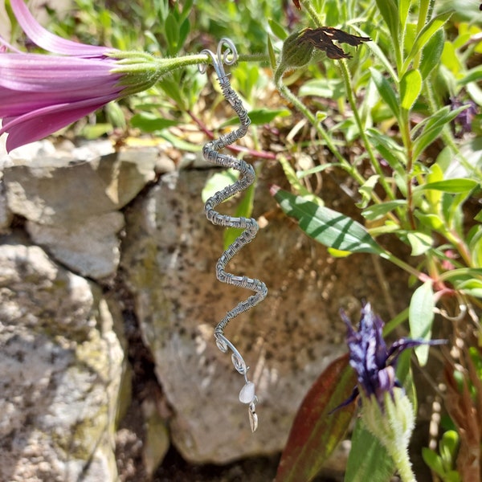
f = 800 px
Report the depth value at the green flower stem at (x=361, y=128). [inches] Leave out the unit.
9.4
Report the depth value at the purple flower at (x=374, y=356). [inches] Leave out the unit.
8.7
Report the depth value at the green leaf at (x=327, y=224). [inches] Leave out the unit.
9.9
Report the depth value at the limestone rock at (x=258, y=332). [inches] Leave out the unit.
11.6
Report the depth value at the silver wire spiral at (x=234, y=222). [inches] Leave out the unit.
8.4
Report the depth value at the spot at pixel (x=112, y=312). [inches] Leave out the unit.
11.0
